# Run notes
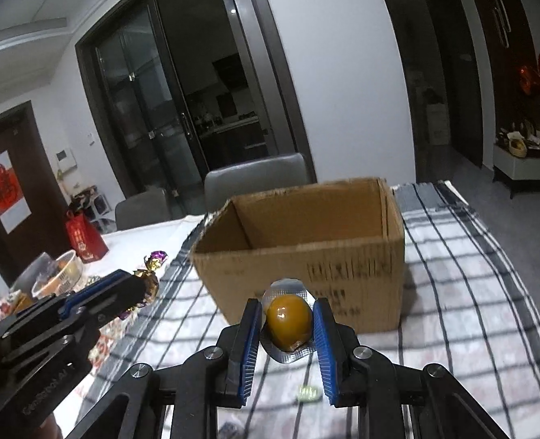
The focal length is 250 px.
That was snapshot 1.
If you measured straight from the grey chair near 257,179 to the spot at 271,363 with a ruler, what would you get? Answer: about 22.5 inches
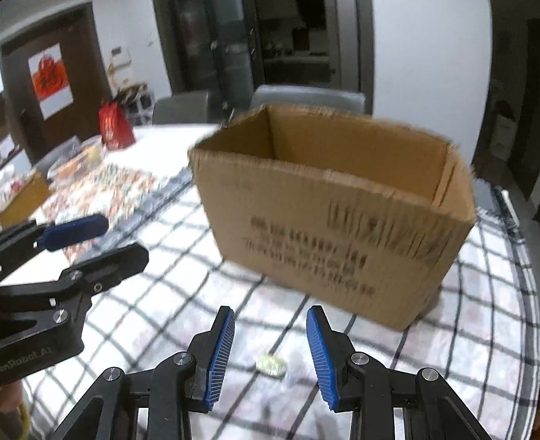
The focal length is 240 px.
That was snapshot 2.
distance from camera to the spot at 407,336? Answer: about 7.8 inches
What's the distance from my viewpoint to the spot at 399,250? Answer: about 5.7 inches
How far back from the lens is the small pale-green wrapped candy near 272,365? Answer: about 7.5 inches
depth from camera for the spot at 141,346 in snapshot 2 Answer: about 8.6 inches
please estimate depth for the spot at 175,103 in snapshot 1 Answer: about 59.0 inches
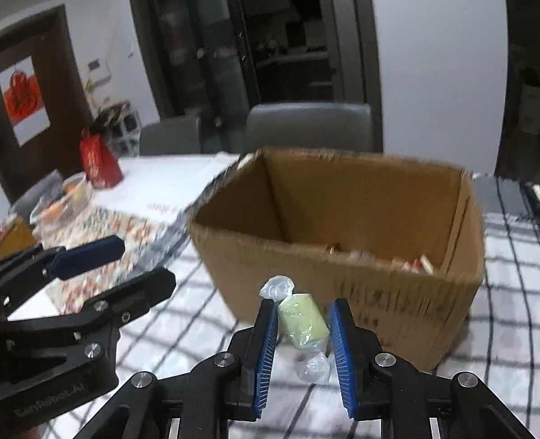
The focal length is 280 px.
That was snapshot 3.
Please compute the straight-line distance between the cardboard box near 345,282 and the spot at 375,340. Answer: about 3.6 inches
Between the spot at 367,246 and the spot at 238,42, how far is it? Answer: about 59.9 inches
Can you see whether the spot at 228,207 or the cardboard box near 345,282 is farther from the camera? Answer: the spot at 228,207
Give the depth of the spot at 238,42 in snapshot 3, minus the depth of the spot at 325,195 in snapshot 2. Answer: 48.2 inches
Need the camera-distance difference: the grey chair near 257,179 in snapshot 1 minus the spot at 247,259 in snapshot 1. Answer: about 20.4 inches
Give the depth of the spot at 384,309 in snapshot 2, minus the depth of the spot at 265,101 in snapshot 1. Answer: -51.2 inches
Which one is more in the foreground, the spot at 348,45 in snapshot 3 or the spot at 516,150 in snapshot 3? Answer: the spot at 348,45 in snapshot 3
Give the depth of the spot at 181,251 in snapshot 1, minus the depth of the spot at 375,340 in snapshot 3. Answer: 21.4 inches
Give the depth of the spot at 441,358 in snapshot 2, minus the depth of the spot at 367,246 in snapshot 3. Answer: -6.5 inches
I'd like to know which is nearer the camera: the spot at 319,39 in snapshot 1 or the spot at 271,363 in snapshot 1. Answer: the spot at 271,363 in snapshot 1
